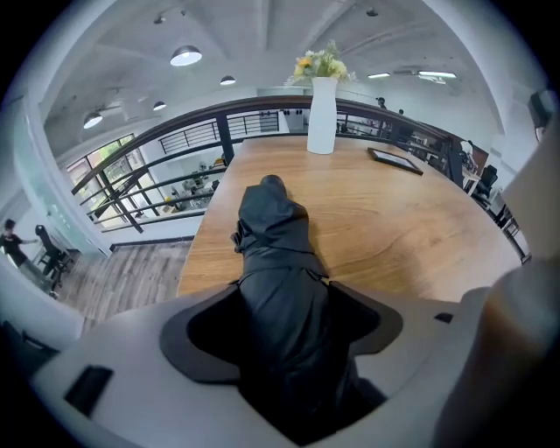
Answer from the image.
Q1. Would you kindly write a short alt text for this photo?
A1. Wrist-camera view of a wooden table in a bright office

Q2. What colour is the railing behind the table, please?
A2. Black or very dark

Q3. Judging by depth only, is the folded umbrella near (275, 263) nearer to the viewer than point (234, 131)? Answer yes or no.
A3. yes

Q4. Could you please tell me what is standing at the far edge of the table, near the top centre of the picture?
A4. It is a vase holding a bunch of flowers.

